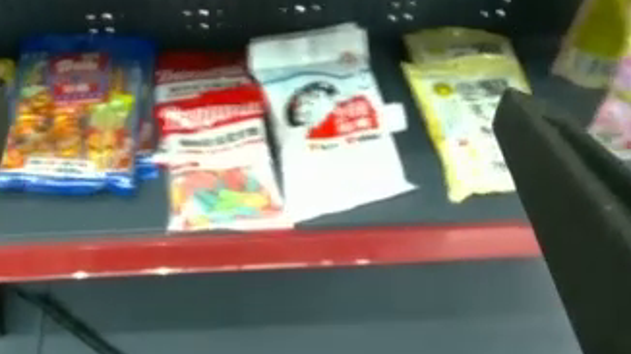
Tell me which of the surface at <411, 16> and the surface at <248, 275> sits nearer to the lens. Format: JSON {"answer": "surface at <411, 16>"}
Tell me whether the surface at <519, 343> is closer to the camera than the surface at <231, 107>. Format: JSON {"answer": false}
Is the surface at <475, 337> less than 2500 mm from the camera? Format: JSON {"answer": true}
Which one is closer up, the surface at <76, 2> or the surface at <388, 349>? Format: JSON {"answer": "surface at <76, 2>"}
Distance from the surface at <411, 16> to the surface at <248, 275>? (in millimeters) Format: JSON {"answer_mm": 475}
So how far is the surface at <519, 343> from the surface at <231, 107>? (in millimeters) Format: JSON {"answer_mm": 622}
